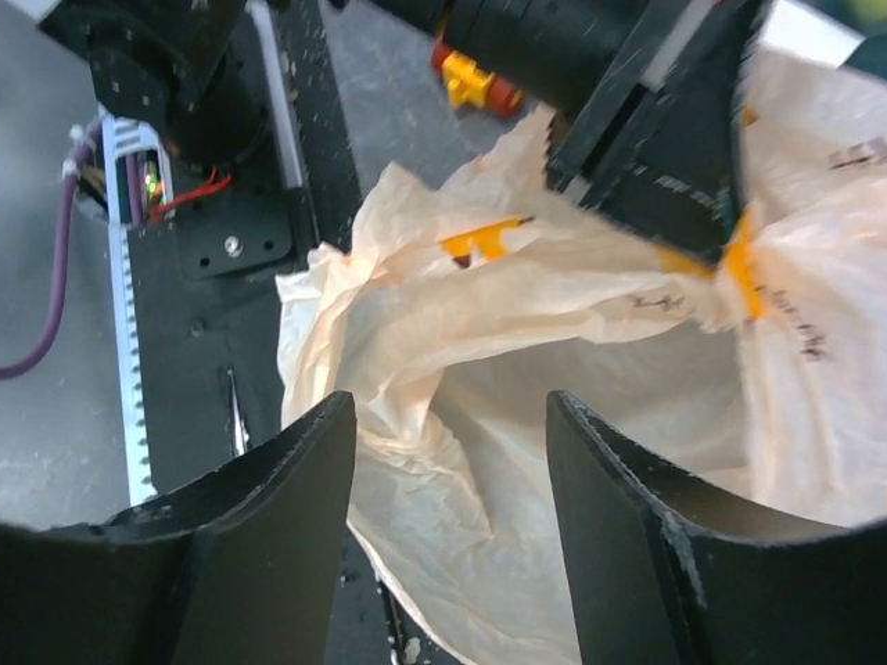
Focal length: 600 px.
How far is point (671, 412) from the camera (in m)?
0.324
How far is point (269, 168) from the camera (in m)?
0.380
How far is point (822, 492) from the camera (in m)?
0.185
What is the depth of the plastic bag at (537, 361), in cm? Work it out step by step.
Actual span ≈ 17.7 cm
Opposite edges: (359, 538), (653, 248)
Span in the image = √((653 - 359)² + (538 - 248)²) = 413 px
Distance from the camera = focal length × actual span / span in the image = 600 × 17.7 / 413 = 25.7 cm
